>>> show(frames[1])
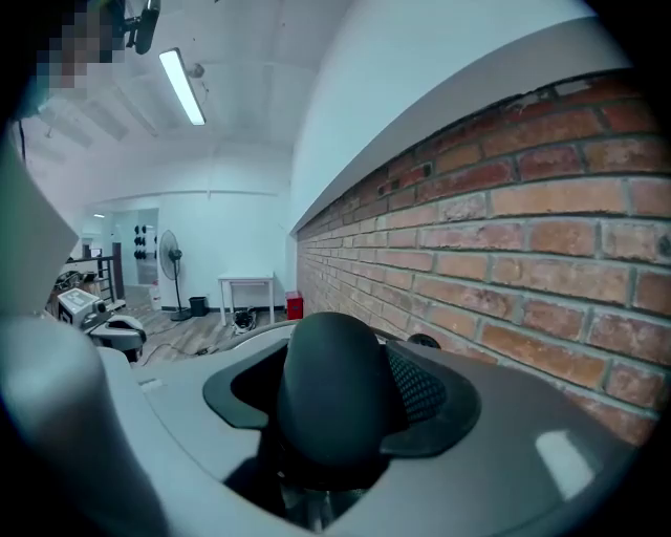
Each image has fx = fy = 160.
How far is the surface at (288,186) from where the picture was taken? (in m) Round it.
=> About 2.62 meters
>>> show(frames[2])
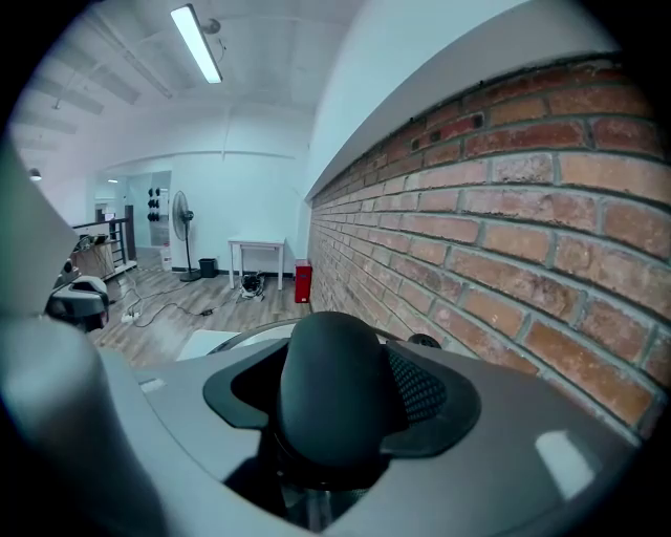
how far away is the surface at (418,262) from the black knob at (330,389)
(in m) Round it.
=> About 0.37 meters
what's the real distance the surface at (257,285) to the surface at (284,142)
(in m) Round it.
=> About 2.38 meters
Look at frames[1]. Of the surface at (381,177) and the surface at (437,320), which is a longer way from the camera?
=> The surface at (381,177)
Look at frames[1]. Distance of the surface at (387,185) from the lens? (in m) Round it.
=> About 0.48 meters
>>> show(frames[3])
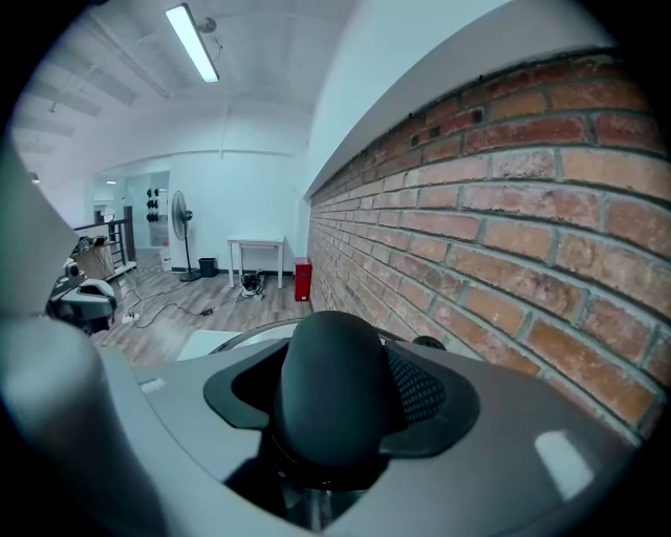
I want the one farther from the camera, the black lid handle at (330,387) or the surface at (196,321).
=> The surface at (196,321)
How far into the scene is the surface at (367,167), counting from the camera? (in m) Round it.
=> About 0.62 meters
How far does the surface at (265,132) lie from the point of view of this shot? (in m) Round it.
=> About 2.01 meters
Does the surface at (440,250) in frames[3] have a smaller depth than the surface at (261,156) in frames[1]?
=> Yes
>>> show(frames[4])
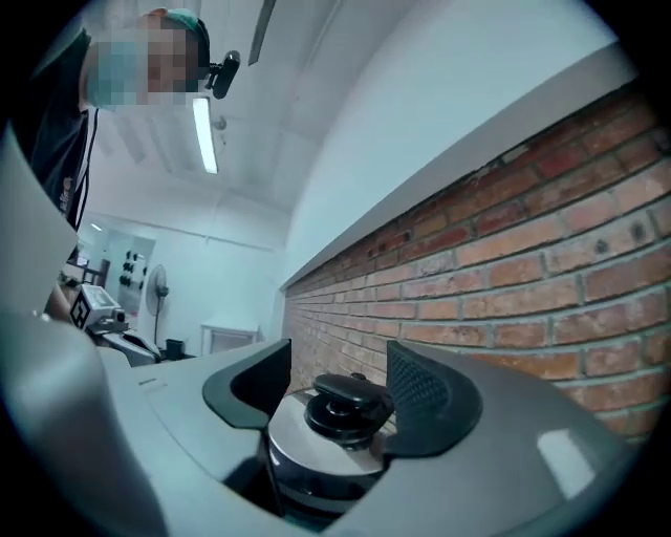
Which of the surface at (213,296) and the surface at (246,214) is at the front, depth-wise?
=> The surface at (213,296)
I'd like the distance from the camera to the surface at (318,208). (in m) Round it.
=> About 1.06 meters
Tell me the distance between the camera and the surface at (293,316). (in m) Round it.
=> About 1.79 meters
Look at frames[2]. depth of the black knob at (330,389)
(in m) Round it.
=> About 0.06 meters
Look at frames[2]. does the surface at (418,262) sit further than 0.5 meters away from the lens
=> No
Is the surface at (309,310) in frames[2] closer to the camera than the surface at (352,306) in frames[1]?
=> No
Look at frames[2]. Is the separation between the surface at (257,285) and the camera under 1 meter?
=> No
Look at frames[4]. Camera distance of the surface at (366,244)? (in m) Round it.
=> About 0.69 meters
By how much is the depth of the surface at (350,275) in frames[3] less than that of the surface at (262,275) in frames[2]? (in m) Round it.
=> 1.79 meters
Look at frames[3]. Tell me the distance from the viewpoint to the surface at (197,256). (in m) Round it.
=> About 2.28 meters
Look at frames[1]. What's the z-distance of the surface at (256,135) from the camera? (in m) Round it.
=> About 2.12 meters
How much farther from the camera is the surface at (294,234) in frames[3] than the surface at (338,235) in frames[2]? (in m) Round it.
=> 1.62 meters
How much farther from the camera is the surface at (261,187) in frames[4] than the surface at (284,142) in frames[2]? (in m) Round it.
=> 0.45 meters
